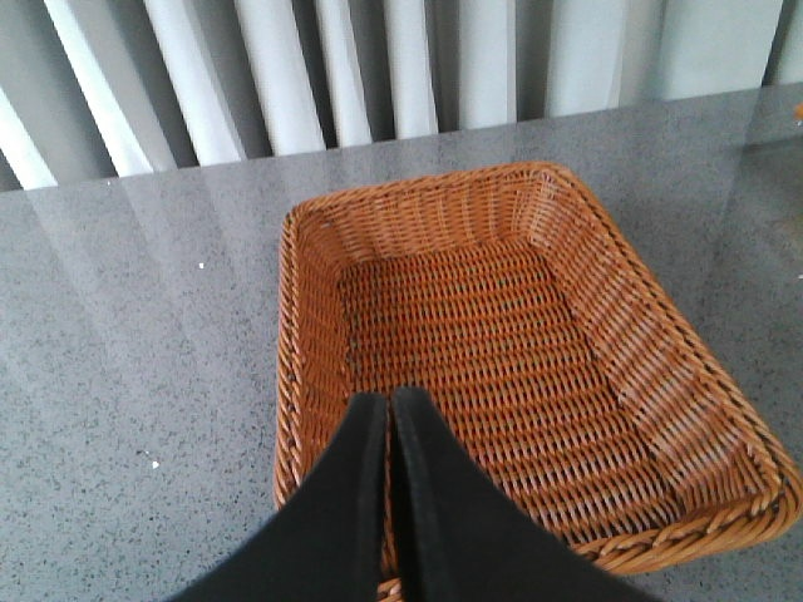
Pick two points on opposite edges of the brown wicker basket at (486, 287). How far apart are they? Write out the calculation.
True size ≈ 25.0 cm
Edge pixels: (278, 359), (723, 372)
Size in the image = √((723 − 278)² + (372 − 359)²) = 445 px
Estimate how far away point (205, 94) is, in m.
0.667
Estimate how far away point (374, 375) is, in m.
0.424
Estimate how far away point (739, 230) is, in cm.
52.9
